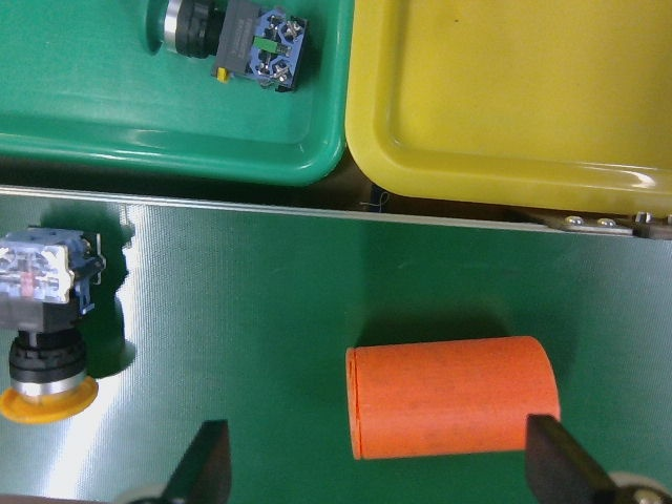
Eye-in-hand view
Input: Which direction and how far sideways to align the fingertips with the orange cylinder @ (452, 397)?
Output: 3.2 cm right
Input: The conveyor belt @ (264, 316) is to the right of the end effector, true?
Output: no
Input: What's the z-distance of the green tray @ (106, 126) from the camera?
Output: about 26.5 cm
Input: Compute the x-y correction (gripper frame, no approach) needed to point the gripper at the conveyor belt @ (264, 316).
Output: 4.5 cm left, then 2.2 cm up
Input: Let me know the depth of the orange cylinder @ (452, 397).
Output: about 18.9 cm
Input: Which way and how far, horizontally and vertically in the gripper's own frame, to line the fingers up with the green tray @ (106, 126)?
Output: 13.8 cm left, then 11.3 cm up
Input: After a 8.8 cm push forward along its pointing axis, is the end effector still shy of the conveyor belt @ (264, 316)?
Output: no
